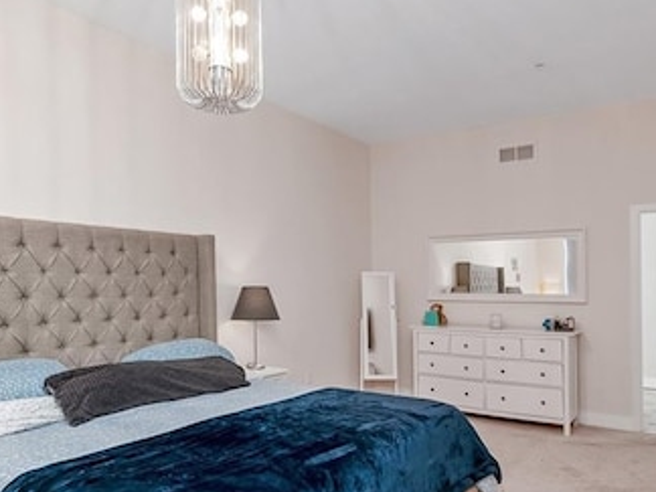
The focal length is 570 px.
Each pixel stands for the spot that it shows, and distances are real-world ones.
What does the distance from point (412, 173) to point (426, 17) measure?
100 inches

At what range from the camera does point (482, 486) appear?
2594 mm

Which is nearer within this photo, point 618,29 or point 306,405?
point 306,405

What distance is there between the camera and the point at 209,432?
2081 mm

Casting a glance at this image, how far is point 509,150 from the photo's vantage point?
5235 mm

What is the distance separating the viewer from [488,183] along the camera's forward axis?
5.32m

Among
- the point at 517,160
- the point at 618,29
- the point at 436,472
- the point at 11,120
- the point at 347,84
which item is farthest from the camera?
the point at 517,160

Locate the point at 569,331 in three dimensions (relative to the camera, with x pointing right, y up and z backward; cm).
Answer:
(205, -74, -483)

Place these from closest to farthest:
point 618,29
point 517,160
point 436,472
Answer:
1. point 436,472
2. point 618,29
3. point 517,160

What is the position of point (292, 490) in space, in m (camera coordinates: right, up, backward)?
(-0.10, -0.70, -1.58)

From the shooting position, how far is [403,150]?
582 centimetres

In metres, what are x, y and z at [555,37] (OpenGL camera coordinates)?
(1.38, 1.26, -3.56)

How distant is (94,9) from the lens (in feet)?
10.4

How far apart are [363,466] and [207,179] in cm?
263

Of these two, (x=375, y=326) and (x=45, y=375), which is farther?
(x=375, y=326)

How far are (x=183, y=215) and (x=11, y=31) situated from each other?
1.40 metres

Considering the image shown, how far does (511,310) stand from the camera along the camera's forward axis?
17.1ft

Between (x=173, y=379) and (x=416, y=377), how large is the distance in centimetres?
308

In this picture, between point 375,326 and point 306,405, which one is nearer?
point 306,405

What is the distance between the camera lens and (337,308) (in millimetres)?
5285

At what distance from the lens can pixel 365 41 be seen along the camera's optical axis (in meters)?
3.58

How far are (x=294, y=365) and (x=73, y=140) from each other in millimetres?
2473

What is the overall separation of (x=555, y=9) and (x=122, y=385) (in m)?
2.98
